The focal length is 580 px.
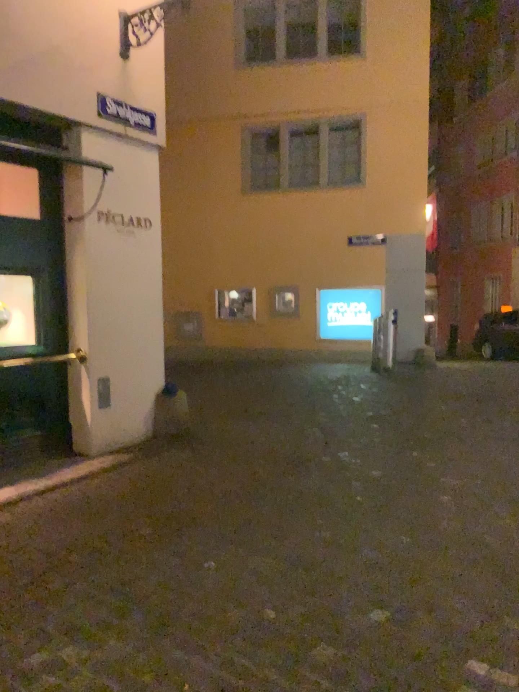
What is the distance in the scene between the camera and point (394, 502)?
4008 millimetres

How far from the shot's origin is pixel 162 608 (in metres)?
2.75

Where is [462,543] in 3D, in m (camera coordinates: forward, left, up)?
(3.33, -1.17, -1.18)

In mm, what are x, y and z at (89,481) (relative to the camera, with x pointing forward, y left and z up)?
(4590, 1345, -1135)

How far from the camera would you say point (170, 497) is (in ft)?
14.0

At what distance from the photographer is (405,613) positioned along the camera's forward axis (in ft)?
8.63

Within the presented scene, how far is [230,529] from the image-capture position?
12.0ft

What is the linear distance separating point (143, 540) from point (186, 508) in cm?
56

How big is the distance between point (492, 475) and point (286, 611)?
8.13ft

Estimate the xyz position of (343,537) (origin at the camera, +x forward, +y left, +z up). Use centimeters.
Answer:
(346, -51, -120)

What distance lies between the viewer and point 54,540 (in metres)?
3.55

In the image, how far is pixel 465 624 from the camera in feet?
8.32

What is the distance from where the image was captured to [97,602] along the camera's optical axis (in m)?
2.83

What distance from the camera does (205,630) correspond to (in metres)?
2.55
